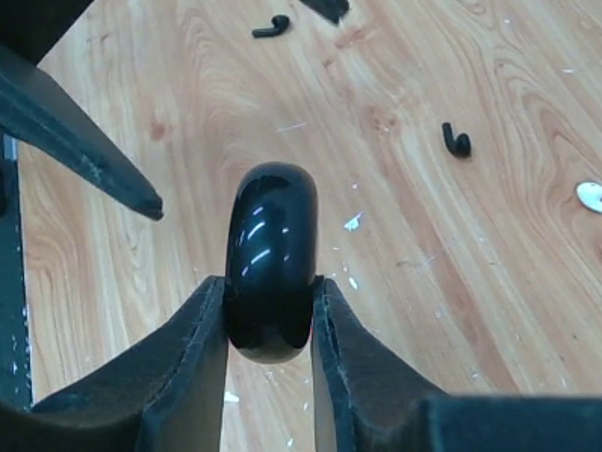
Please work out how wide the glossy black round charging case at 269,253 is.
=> 0.8 inches
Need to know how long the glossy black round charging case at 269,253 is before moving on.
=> 1.7 inches
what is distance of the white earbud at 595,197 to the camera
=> 14.1 inches
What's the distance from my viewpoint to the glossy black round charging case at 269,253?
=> 4.9 inches
